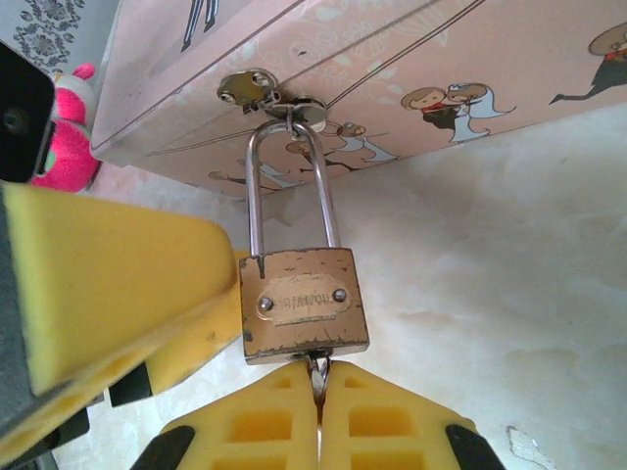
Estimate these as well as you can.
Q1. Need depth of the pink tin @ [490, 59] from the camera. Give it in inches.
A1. around 3.9 inches

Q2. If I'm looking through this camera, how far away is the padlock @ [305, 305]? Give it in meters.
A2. around 0.093 meters

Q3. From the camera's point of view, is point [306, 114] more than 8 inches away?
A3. no

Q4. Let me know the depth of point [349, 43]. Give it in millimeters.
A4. around 96 millimeters

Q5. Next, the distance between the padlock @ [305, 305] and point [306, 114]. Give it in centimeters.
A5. around 6.4 centimeters

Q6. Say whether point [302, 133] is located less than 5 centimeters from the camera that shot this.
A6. no

